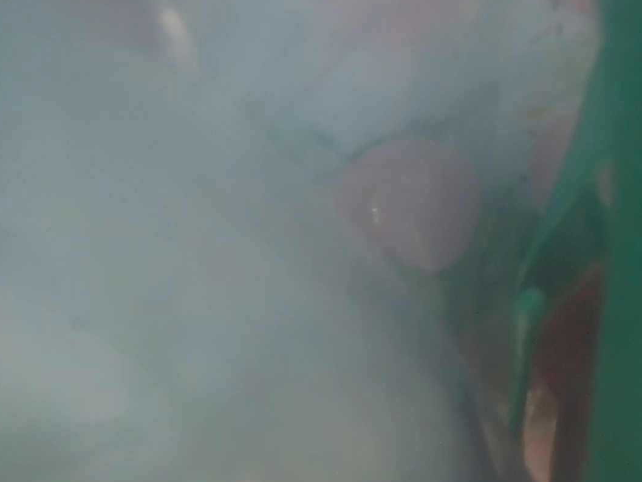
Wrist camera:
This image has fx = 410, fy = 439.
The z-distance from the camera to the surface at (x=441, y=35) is 6 cm.
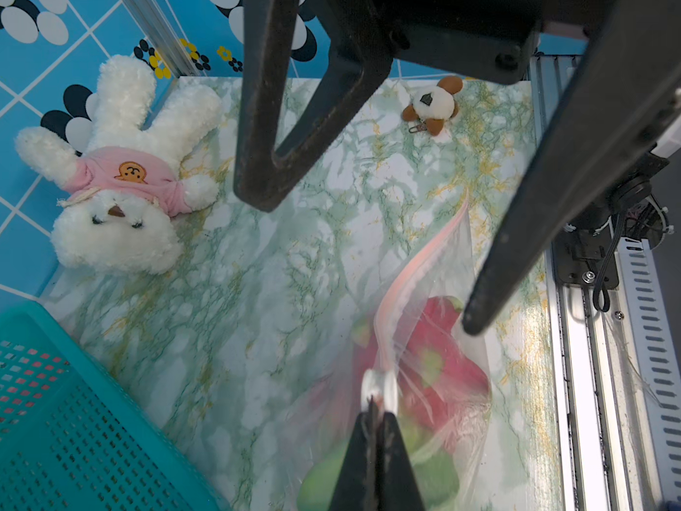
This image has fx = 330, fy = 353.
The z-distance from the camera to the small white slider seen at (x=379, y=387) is 10 cm.
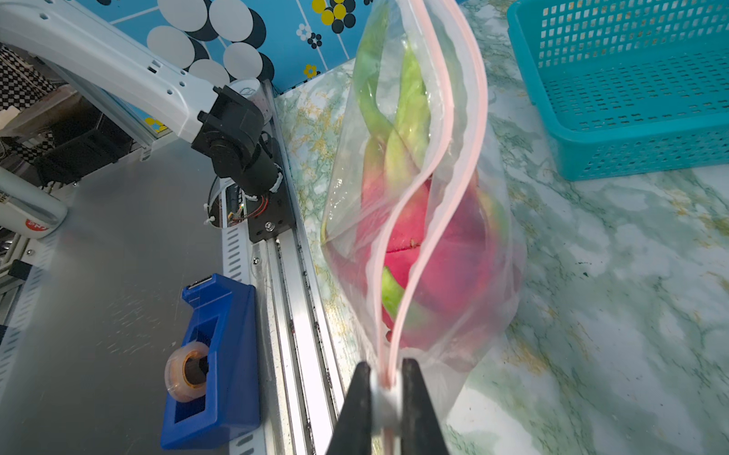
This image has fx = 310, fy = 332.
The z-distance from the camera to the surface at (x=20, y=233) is 58 cm.
